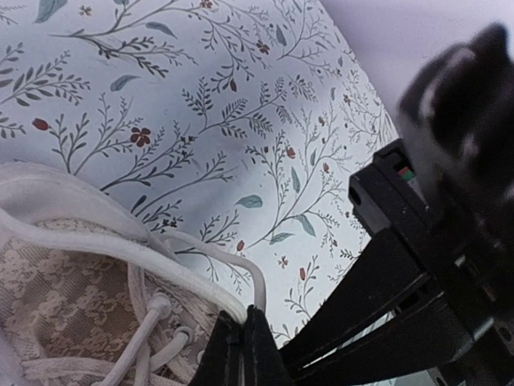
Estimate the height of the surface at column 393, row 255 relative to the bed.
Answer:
12.8cm.
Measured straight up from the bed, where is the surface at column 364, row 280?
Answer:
11.9cm.
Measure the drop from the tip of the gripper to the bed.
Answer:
8.3cm.
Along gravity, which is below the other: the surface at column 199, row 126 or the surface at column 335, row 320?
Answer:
The surface at column 199, row 126.
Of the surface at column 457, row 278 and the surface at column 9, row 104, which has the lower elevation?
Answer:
The surface at column 9, row 104.
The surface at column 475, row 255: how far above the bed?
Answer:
15.1cm.
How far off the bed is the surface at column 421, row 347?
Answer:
13.6cm.
